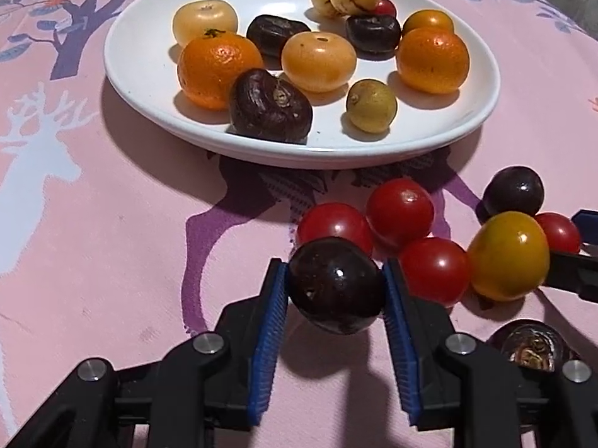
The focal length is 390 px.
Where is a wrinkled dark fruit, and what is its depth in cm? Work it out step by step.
Location: (333, 282)
Edges: (298, 248), (372, 321)
Span in the image = √((372 - 298)² + (321 - 248)²) = 104 px
Physical span ≈ 3.1 cm
Distance = focal length × physical span / span in the image = 390 × 3.1 / 104 = 11.6 cm
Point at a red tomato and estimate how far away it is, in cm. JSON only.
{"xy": [434, 265], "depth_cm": 13.8}
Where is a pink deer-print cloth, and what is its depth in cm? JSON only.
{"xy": [56, 231], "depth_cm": 14.3}
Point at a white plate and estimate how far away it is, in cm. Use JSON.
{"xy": [140, 66], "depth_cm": 20.8}
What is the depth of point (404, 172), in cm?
20.2
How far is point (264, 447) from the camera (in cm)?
10.3
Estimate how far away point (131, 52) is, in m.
0.206
